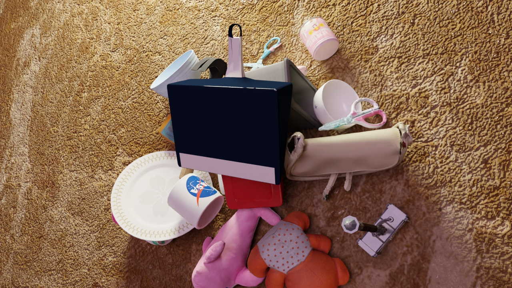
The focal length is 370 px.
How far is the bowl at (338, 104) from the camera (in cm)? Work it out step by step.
Edges: (316, 117), (351, 86)
Real span across the view ≈ 9.7 cm
Span in the image = √((351 - 316)² + (117 - 86)²) = 47 px
Distance = focal length × real span / span in the image = 370 × 9.7 / 47 = 76.4 cm
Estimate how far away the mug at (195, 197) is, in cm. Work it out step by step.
Edges: (175, 183), (215, 216)
Real span across the view ≈ 11.8 cm
Span in the image = √((215 - 175)² + (216 - 183)²) = 52 px
Distance = focal length × real span / span in the image = 370 × 11.8 / 52 = 84.0 cm
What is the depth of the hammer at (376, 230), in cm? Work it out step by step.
Edges: (393, 204), (358, 245)
Real span across the view ≈ 8.3 cm
Span in the image = √((393 - 358)² + (245 - 204)²) = 54 px
Distance = focal length × real span / span in the image = 370 × 8.3 / 54 = 56.9 cm
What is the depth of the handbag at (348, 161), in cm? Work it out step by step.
Edges: (285, 155), (411, 143)
Real span across the view ≈ 24.1 cm
Span in the image = √((411 - 285)² + (155 - 143)²) = 127 px
Distance = focal length × real span / span in the image = 370 × 24.1 / 127 = 70.2 cm
